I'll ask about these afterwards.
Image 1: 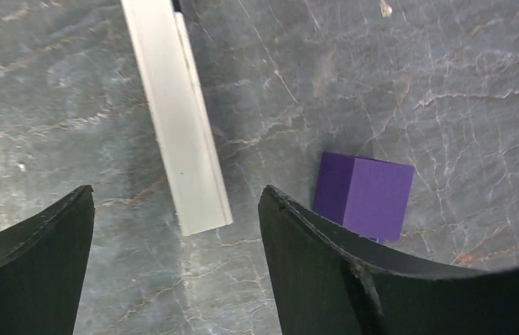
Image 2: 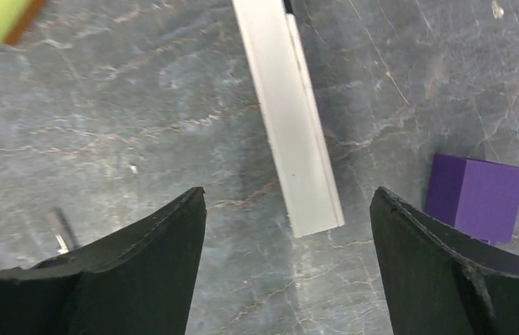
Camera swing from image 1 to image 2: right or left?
Left

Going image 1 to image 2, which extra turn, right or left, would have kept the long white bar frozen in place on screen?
Right

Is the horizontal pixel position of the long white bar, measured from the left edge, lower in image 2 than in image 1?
No

